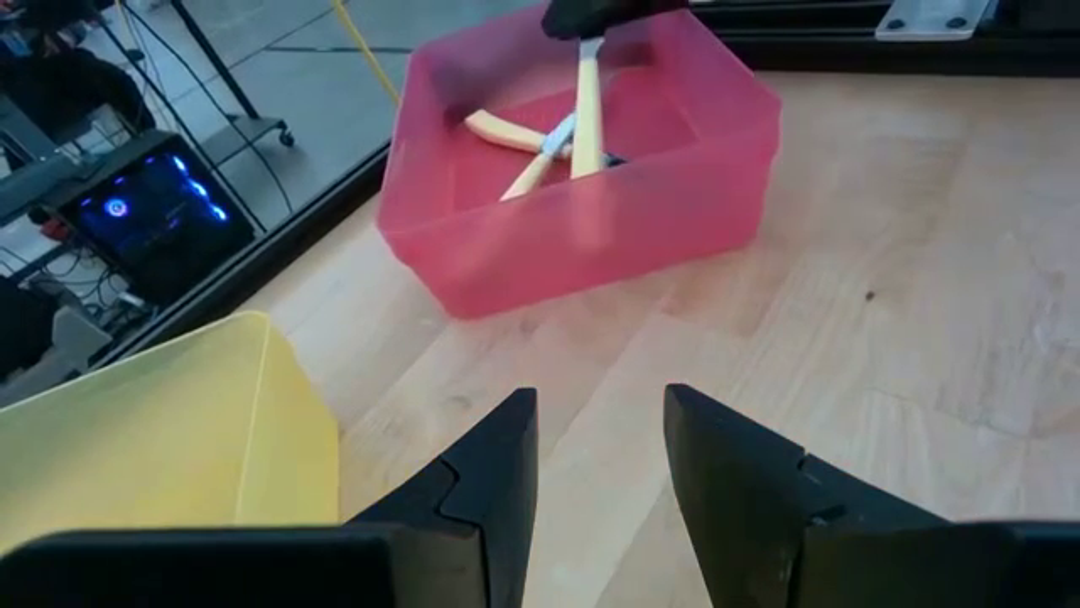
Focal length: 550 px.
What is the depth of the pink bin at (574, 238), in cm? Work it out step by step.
True size ≈ 18.7 cm
Edges: (380, 195), (772, 91)
Size in pixels = √((772 − 380)² + (195 − 91)²) = 406 px
Depth = focal length × true size / size in pixels = 550 × 18.7 / 406 = 25.3 cm
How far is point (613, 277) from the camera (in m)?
0.28
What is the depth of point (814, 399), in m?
0.20
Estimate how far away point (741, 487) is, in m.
0.07
